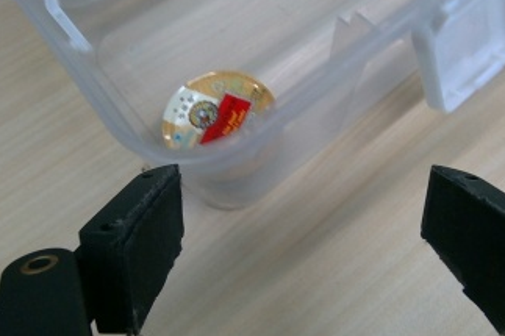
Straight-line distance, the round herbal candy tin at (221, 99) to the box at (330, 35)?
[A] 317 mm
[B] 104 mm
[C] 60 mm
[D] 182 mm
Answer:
[B] 104 mm
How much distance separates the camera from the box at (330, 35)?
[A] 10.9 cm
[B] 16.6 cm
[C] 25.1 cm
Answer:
[C] 25.1 cm
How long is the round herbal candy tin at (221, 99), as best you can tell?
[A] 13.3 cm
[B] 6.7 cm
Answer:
[B] 6.7 cm
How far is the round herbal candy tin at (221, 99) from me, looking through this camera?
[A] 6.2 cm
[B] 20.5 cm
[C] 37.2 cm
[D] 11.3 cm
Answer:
[B] 20.5 cm
